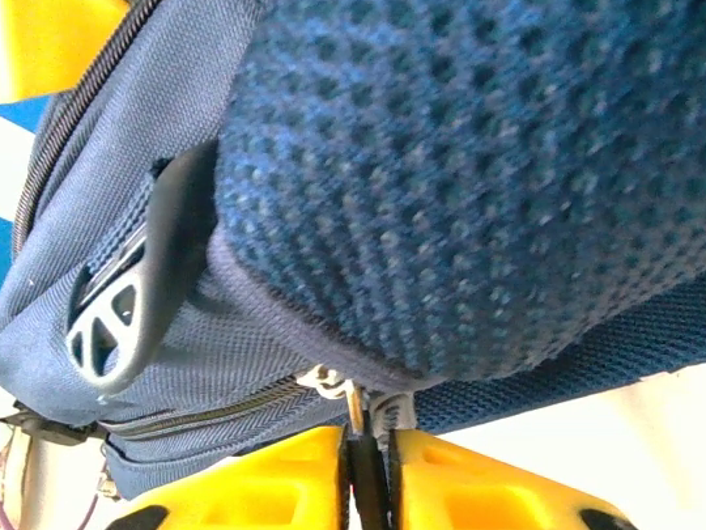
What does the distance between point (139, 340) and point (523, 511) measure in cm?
7.0

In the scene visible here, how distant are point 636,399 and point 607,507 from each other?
193mm

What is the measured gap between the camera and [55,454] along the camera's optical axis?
29.67 inches

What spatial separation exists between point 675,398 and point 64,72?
256 mm

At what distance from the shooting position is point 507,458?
0.26 m

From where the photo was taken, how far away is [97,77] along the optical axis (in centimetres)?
12.3

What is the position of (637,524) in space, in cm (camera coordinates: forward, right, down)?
(20.9, 11.9, 10.8)

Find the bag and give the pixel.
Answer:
[513,151]

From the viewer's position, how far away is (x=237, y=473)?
0.07 m

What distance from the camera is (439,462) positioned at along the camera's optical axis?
0.08 m

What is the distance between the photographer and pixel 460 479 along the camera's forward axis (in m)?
0.07

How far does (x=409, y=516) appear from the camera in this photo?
6.3cm

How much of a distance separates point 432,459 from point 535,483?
16 mm

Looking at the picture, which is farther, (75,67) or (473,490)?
(75,67)

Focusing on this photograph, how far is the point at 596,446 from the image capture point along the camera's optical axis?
23.2 cm

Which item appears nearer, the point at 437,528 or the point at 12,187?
the point at 437,528

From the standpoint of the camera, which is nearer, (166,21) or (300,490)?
(300,490)

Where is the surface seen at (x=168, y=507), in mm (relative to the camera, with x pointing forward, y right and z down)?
(64, -23, 30)
